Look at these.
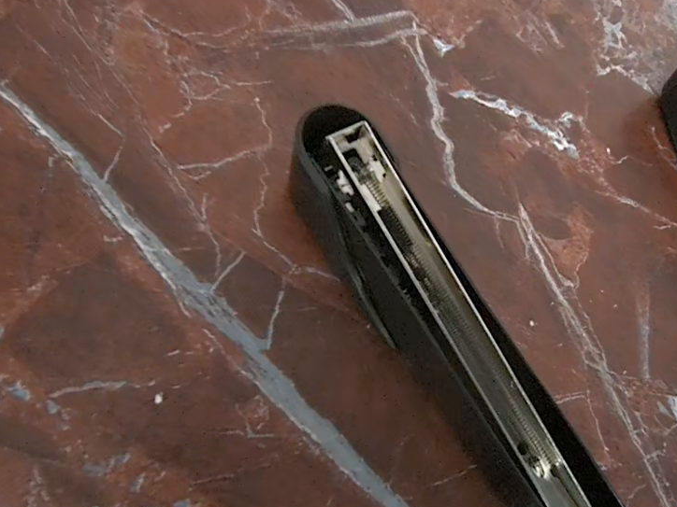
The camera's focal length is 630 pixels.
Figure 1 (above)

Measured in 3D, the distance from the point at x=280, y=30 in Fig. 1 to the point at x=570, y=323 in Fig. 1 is 5.4 inches.
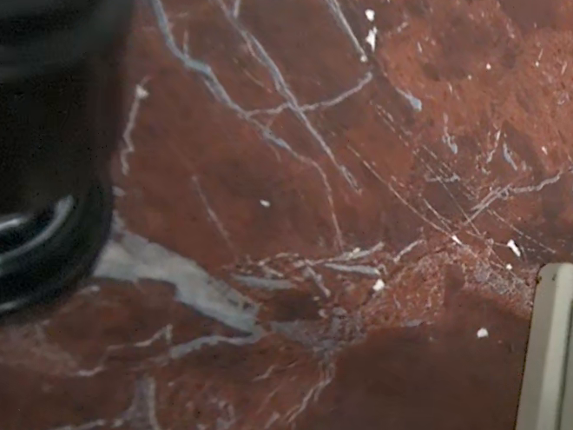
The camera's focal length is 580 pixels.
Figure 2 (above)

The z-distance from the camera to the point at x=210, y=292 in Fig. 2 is 4.6 inches.
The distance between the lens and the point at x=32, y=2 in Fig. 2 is 2.2 inches.
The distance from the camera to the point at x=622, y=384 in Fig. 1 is 8.2 inches.
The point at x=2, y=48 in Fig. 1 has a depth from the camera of 8.1 inches.
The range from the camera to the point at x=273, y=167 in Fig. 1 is 8.3 inches.
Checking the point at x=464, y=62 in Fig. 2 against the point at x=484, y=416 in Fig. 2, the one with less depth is the point at x=484, y=416 in Fig. 2.
